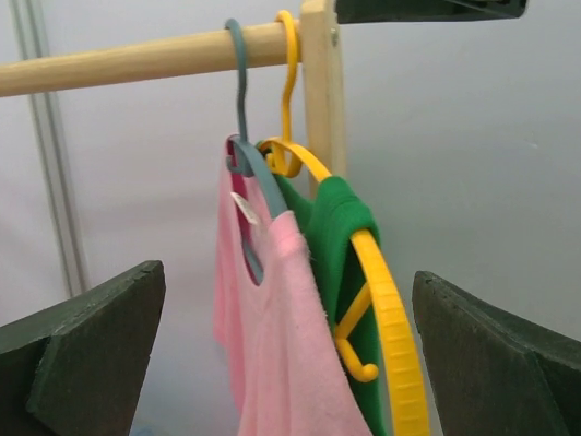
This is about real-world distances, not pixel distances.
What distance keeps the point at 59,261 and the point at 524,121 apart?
71.0 centimetres

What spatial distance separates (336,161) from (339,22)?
0.329 ft

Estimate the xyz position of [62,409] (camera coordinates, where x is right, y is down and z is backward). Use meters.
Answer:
(-0.046, 0.038, -0.084)

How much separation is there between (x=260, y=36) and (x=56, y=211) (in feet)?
1.847

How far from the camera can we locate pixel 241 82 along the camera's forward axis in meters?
0.299

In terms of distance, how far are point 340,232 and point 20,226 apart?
2.116 ft

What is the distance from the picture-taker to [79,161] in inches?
26.73

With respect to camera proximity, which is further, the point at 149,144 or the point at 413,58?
the point at 149,144

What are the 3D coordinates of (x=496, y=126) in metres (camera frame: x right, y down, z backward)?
(0.184, -0.082, -0.380)

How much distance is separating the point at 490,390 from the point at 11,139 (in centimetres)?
74.3

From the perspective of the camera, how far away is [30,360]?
0.073 meters

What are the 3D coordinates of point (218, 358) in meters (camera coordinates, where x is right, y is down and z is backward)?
(-0.104, 0.204, -0.616)

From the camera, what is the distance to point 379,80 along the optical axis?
16.55 inches

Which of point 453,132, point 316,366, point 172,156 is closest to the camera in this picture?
point 316,366

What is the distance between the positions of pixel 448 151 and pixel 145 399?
0.640m

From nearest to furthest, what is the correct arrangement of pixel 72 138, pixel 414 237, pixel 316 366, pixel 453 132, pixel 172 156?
pixel 316 366 → pixel 453 132 → pixel 414 237 → pixel 172 156 → pixel 72 138

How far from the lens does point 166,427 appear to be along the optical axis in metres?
0.719

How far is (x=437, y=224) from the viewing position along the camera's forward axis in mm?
422

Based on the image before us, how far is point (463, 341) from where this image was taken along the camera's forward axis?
0.106 meters

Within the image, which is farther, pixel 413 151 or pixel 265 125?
pixel 265 125

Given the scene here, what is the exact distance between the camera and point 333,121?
0.944 ft

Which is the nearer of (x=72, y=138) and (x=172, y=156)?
(x=172, y=156)

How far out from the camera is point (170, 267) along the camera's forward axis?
0.626 m
